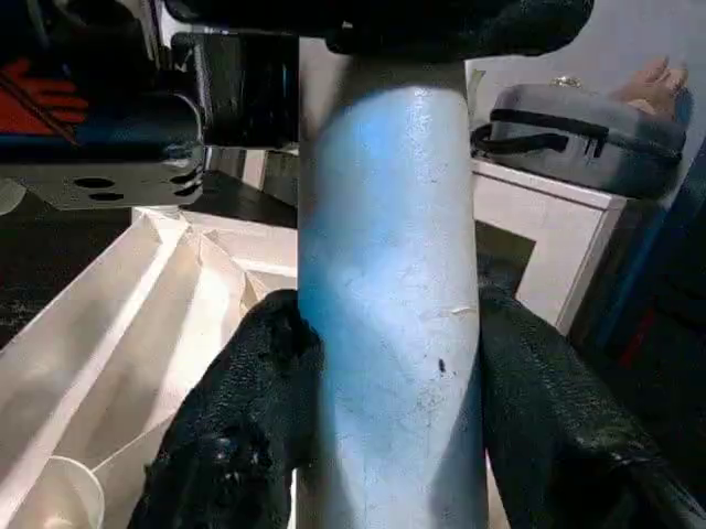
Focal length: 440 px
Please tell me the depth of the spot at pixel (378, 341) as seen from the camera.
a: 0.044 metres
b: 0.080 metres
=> b
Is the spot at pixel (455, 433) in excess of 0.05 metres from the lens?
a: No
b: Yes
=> b
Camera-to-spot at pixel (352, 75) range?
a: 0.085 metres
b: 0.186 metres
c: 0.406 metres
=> a
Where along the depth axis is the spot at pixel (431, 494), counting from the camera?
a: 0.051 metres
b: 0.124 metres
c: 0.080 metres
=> c
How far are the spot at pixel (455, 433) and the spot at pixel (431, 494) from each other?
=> 0.012 metres
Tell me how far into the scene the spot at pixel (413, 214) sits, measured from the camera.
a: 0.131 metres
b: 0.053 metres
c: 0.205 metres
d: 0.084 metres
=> d
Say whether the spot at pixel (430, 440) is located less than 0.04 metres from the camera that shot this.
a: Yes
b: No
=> b
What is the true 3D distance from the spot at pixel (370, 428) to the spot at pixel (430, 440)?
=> 0.011 metres
